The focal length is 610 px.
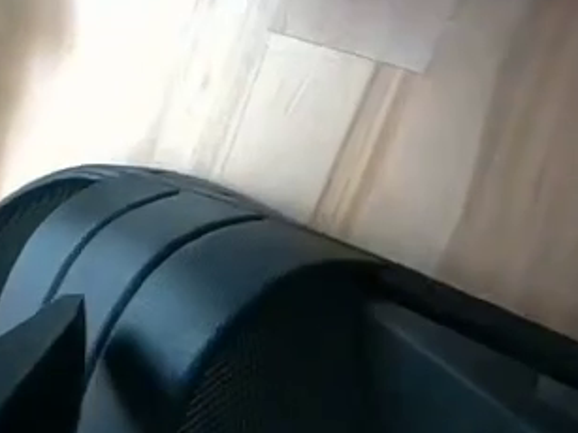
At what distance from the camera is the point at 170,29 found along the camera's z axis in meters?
0.180

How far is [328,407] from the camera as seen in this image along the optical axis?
0.372ft

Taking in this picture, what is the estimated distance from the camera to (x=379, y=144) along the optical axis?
147 millimetres

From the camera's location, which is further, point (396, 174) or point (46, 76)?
point (46, 76)

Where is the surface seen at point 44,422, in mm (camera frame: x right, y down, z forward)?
(-32, 27, 75)

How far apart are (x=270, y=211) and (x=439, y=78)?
1.98 inches

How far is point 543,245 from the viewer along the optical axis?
130 millimetres

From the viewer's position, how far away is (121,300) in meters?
0.103

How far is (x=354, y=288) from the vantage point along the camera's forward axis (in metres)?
0.116

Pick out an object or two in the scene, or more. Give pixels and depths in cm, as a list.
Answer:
- wide strap [209, 285]: 10.0 cm

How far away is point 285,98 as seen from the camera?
0.160 meters

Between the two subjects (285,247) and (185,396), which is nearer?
(185,396)

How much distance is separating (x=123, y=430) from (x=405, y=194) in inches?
3.23

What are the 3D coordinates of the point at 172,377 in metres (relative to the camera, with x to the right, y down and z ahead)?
(-0.018, 0.024, 0.090)

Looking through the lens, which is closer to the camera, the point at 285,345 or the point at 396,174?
the point at 285,345

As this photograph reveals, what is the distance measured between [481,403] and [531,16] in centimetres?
8.9

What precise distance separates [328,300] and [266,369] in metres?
0.017

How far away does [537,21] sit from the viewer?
13.3 centimetres
